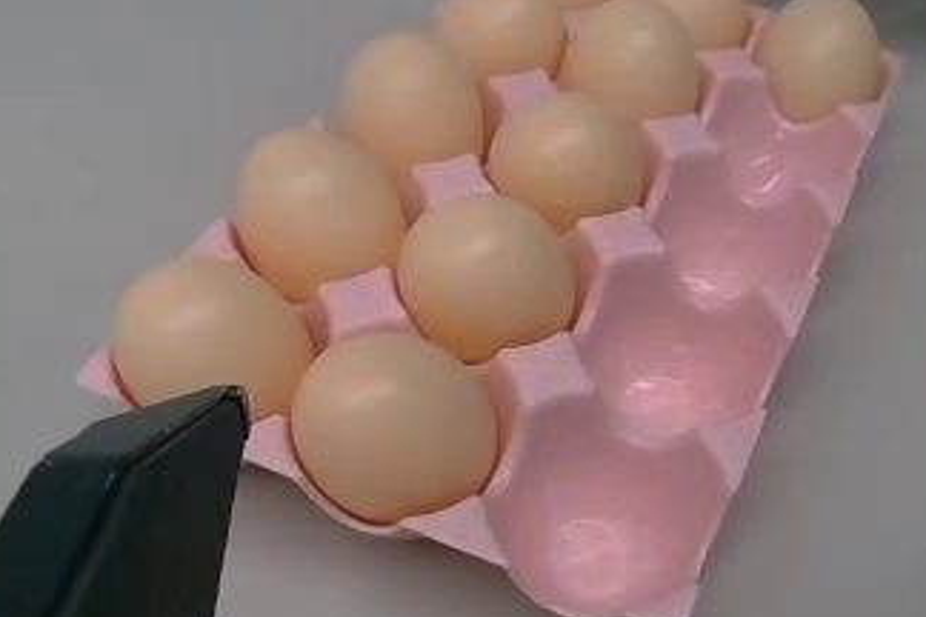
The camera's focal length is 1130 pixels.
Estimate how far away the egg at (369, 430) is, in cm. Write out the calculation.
Real span ≈ 4.0 cm
Endpoints: (295, 450), (488, 399)
Apparent span = sqrt((488 - 295)^2 + (450 - 399)^2) = 200 px
Distance = focal length * real span / apparent span = 1130 * 4.0 / 200 = 22.6 cm
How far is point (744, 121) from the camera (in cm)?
32.3
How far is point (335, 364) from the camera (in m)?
0.217
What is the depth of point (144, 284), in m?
0.227
